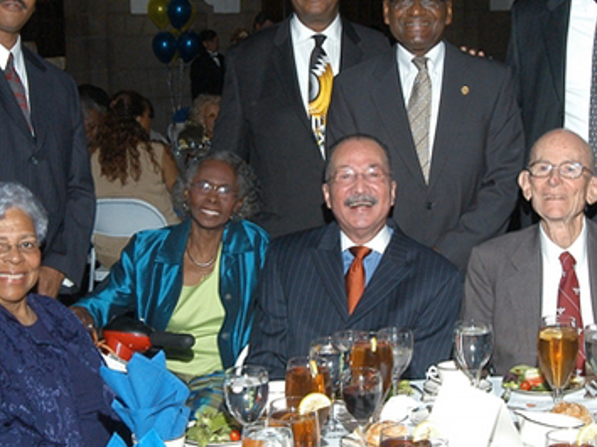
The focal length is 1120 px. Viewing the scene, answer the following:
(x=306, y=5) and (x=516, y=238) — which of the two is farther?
(x=306, y=5)

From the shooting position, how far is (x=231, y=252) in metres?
3.75

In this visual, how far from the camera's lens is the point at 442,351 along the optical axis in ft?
9.91

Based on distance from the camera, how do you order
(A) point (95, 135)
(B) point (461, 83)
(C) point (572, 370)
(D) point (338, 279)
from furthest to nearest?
(A) point (95, 135) → (B) point (461, 83) → (D) point (338, 279) → (C) point (572, 370)

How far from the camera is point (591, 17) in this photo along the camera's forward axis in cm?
359

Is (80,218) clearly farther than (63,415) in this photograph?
Yes

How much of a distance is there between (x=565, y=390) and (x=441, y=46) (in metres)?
1.66

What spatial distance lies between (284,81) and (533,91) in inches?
37.1

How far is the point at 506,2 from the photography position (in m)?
15.2

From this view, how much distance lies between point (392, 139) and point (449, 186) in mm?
247

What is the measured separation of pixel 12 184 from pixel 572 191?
56.7 inches

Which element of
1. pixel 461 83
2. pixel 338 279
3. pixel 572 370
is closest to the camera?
pixel 572 370

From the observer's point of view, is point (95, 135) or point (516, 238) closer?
point (516, 238)

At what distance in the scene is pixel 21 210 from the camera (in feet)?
8.95

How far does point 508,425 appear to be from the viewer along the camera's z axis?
2.05 meters

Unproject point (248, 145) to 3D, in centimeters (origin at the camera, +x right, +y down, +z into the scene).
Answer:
(-19, -29, 424)

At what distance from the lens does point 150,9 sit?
476 inches

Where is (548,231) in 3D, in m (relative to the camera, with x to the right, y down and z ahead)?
(0.68, 0.02, 3.03)

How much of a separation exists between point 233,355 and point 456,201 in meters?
0.89

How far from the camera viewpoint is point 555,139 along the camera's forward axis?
9.82 ft

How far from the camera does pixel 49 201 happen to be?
3.58 m

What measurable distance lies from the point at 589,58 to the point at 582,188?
2.55 ft

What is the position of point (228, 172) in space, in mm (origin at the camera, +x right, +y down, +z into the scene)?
(-235, -171, 3807)
